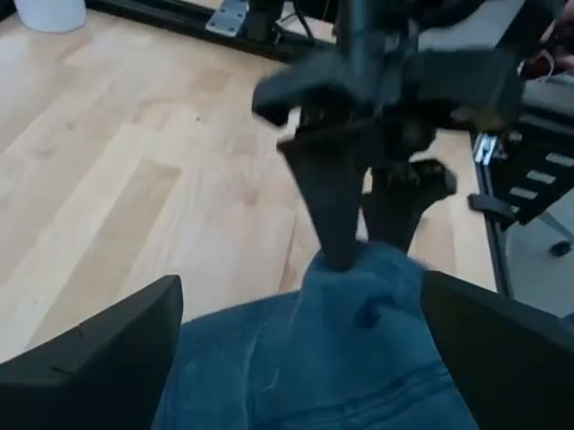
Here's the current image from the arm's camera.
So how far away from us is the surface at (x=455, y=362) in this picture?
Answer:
9.3 centimeters.
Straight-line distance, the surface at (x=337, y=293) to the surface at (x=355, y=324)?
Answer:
1.8 centimeters.
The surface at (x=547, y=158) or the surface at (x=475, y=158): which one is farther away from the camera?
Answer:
The surface at (x=547, y=158).
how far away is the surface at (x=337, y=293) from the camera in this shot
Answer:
20.6 centimeters.
